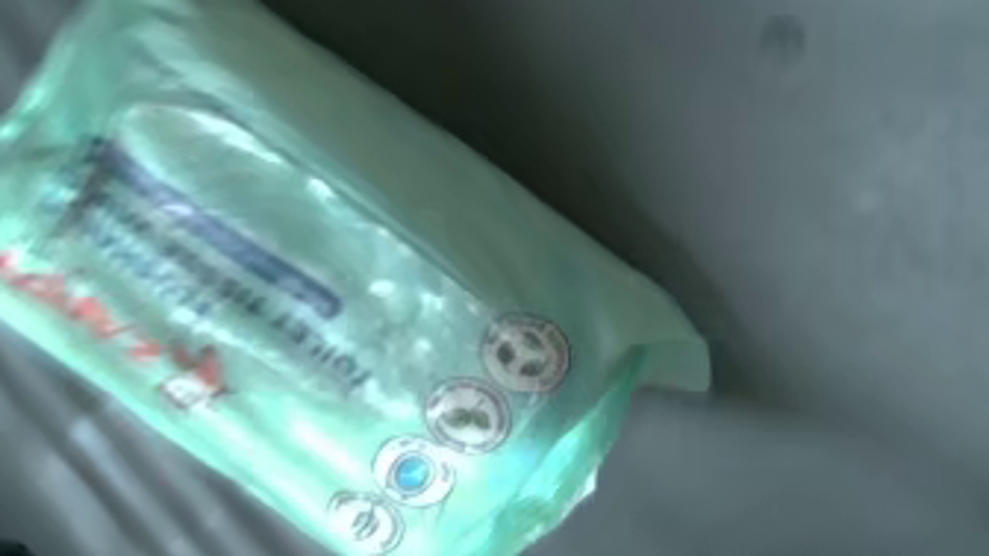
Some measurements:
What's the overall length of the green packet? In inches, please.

4.6 inches, roughly.

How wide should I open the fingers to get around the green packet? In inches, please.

Around 2.8 inches, I'd say.

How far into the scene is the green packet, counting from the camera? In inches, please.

Looks like 6.2 inches.

